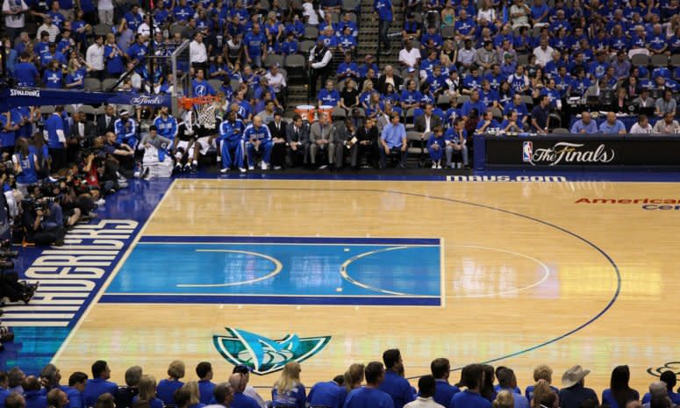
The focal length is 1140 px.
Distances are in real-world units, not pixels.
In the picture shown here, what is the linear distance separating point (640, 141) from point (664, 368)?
1372cm

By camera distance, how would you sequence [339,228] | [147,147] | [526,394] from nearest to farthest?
[526,394]
[339,228]
[147,147]

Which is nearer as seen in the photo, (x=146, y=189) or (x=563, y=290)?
(x=563, y=290)

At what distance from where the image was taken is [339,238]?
2250 cm

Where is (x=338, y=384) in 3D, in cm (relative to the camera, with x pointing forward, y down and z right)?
(1186, 188, -2)

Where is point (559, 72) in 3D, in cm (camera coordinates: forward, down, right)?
(3138, -363, 605)

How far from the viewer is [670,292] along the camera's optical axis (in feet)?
62.3

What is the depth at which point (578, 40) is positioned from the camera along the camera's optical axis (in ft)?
108

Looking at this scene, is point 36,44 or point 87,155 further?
point 36,44

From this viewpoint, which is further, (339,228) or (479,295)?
(339,228)

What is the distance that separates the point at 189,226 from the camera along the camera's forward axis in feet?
76.6

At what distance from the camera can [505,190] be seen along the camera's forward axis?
1045 inches

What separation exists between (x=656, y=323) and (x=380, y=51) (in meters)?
18.2

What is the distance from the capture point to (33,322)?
699 inches

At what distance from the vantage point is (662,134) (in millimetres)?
28500

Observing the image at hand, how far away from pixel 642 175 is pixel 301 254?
10.8 m

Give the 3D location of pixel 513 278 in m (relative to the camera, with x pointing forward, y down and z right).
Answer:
(19.88, 1.30, 3.03)

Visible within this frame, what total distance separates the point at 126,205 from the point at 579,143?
11355 millimetres

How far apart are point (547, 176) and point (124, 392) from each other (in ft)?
59.6

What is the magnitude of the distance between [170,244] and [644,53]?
1684 cm

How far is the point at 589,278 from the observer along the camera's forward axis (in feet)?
65.1

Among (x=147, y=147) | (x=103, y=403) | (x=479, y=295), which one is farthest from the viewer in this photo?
(x=147, y=147)

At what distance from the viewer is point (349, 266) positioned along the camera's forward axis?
817 inches
